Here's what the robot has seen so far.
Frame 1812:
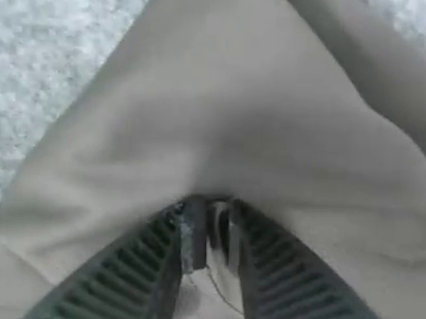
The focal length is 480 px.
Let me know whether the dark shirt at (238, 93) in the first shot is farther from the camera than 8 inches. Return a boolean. false
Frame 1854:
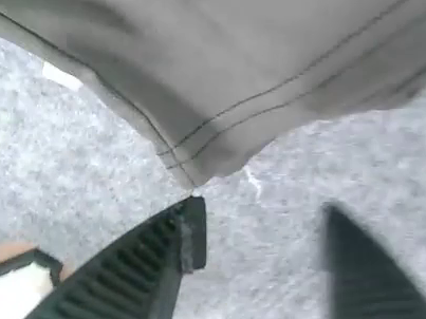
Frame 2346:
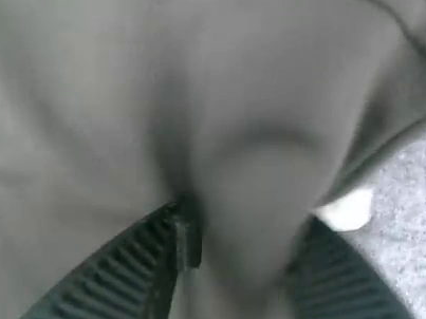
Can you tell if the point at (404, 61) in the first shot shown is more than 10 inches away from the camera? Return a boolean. false
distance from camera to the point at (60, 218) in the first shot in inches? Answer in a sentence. The point at (60, 218) in the first shot sits 4.8 inches from the camera.
